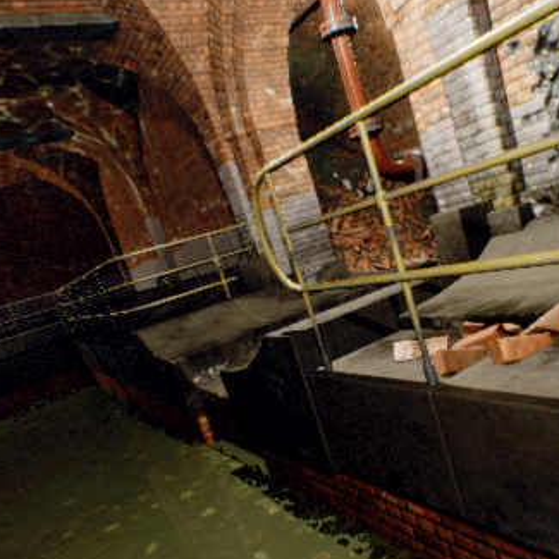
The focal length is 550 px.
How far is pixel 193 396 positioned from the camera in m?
6.68

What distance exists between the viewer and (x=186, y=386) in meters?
6.66

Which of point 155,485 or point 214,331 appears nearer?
point 214,331

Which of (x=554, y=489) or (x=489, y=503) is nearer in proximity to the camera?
(x=554, y=489)

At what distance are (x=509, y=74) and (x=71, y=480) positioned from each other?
14068mm

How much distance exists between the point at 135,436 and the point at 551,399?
36.2 ft

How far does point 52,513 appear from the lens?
1419 centimetres

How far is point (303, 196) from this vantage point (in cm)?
843

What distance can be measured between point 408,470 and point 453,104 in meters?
3.13

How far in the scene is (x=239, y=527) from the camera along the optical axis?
6.88 metres

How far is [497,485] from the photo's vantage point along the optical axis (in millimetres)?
2258

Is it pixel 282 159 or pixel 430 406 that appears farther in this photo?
pixel 282 159

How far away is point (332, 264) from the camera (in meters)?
8.42

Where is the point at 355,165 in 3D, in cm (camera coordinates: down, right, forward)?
(-260, 184, 1293)

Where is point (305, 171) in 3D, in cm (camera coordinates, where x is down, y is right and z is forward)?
(-160, 45, 848)

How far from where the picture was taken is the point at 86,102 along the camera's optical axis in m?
11.7

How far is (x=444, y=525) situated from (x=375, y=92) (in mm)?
11526

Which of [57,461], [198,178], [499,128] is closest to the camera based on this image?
[499,128]

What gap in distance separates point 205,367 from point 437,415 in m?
4.59

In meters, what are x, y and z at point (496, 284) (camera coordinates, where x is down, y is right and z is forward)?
(0.04, 1.54, 3.72)

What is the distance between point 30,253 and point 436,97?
14.4 meters

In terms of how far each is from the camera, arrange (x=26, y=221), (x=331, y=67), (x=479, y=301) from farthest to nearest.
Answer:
(x=26, y=221), (x=331, y=67), (x=479, y=301)

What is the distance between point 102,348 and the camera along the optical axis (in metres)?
11.1
